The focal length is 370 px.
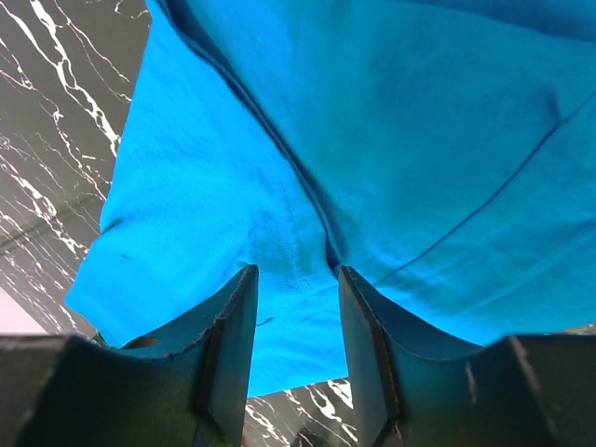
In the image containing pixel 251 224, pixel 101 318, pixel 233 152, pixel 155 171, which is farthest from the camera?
pixel 101 318

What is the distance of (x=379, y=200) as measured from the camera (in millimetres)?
160

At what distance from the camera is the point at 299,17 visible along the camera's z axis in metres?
0.13

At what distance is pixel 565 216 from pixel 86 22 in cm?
25.3

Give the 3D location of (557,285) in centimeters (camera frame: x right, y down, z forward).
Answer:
(10.0, 2.3, 14.1)

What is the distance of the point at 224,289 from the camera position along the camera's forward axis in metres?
0.12

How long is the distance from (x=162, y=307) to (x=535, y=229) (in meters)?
0.32

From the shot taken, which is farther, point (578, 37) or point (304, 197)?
point (304, 197)

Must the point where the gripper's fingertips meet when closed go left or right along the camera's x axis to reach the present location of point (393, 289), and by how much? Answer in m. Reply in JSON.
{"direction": "right", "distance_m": 0.047}

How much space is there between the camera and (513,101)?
11.8cm

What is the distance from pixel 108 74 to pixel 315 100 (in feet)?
0.47

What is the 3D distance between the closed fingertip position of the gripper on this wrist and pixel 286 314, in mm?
101

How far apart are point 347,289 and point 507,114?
0.08 m

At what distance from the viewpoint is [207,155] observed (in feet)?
0.67

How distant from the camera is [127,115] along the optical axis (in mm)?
228

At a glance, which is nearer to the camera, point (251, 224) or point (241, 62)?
point (241, 62)

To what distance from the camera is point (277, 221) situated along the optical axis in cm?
19.7

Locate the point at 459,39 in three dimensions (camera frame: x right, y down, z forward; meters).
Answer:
(0.050, -0.060, 0.115)

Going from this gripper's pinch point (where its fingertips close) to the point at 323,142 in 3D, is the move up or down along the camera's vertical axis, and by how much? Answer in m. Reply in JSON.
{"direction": "up", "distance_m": 0.056}

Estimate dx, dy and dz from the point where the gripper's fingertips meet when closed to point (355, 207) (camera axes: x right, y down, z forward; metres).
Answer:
(0.027, -0.029, 0.020)

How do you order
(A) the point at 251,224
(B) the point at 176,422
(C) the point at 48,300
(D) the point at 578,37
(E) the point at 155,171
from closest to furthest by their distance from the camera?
(B) the point at 176,422
(D) the point at 578,37
(A) the point at 251,224
(E) the point at 155,171
(C) the point at 48,300

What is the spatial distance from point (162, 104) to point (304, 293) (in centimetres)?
13.2

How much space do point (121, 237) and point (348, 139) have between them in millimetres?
239

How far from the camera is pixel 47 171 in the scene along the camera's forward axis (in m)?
0.33

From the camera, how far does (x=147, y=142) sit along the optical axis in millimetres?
221

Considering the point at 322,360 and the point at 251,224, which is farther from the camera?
the point at 322,360

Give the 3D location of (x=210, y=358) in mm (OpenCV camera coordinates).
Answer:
(-19, 27, 75)
